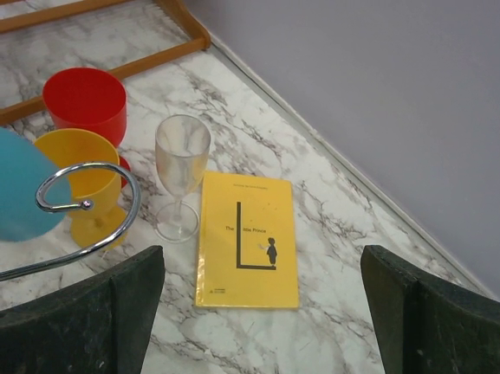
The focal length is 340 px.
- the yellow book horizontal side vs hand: Left
